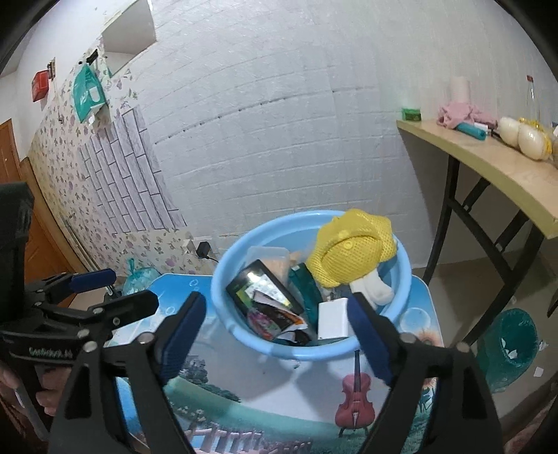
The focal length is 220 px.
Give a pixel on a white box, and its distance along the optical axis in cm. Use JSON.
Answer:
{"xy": [333, 320], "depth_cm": 21.4}

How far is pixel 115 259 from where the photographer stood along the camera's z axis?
123.5cm

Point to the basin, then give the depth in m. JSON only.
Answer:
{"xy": [223, 279], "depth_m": 0.278}

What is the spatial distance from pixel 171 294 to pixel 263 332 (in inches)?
11.91

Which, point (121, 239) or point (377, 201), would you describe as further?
point (121, 239)

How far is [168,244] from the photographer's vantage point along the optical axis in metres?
1.021

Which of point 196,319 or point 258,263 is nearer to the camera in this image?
point 196,319

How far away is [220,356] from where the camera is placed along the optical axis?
0.272 m

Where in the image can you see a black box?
(265, 290)

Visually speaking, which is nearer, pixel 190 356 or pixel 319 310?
pixel 319 310

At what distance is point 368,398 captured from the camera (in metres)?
0.178

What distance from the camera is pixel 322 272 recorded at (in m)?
0.248

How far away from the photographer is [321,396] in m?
0.197

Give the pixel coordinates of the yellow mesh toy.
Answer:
[352, 251]

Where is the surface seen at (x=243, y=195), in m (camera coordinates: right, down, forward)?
(-0.124, -0.148, 0.787)

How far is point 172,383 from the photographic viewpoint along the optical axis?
235 mm

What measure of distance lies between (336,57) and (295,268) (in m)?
0.615

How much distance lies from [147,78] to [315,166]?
0.728m

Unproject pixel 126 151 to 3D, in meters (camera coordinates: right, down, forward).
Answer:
(-0.669, -0.375, 0.726)

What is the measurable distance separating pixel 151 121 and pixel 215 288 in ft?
2.481

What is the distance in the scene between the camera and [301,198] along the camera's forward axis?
0.758 meters
